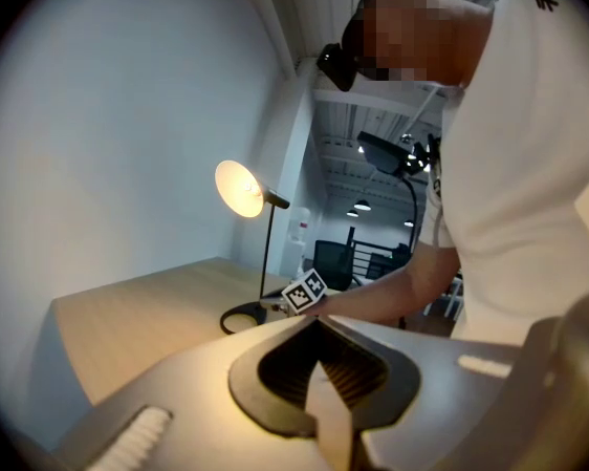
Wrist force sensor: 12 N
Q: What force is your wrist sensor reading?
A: 12 N.
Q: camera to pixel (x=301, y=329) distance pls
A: 8.4 centimeters.
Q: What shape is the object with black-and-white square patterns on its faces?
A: A cube.
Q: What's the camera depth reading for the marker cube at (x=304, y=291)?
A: 37.0 centimeters.
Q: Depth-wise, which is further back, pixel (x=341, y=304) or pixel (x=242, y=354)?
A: Pixel (x=341, y=304).
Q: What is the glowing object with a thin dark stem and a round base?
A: It is a desk lamp that is switched on.
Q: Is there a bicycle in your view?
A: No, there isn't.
